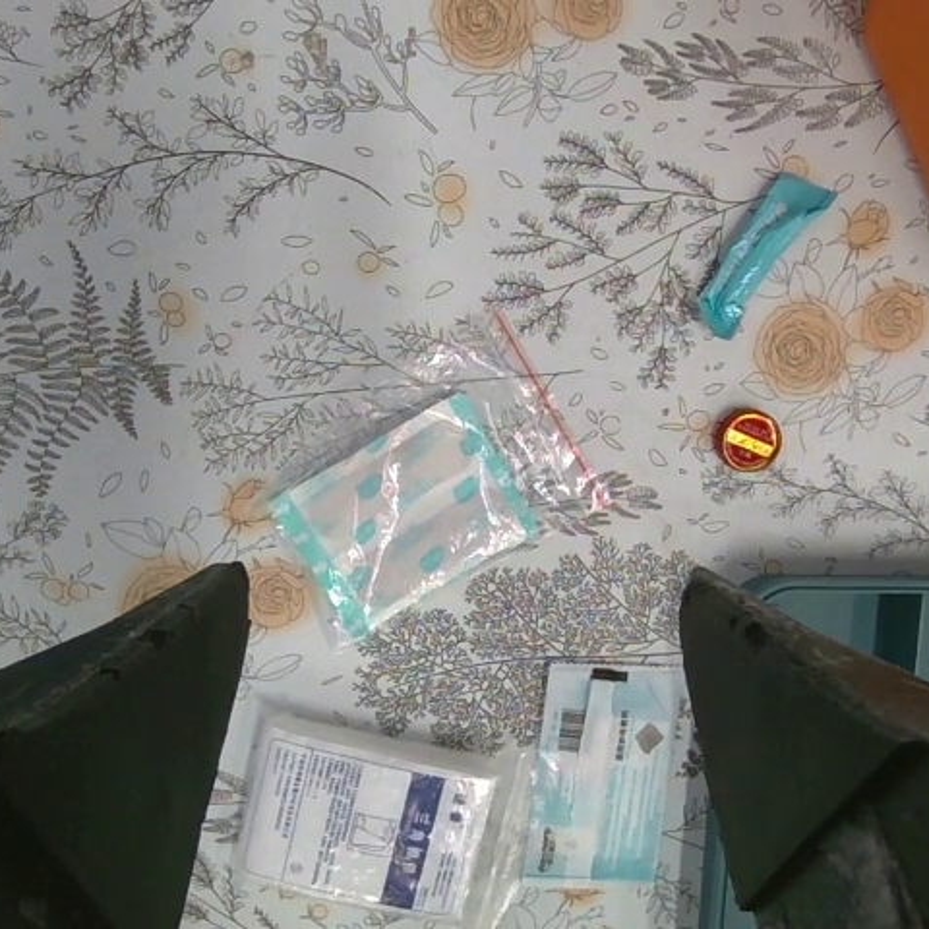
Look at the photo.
- To slide the teal packet seen at x=794, y=202 until it touches the white packet seen at x=378, y=817, which way, left or right, must the teal packet seen at x=794, y=202 be pushed as seen in the image?
[A] right
[B] left
- [B]
- Seen from behind a backlit sign showing this photo, does the teal packet seen at x=794, y=202 appear to the left or right of the white packet seen at x=378, y=817?
[A] right
[B] left
- [B]
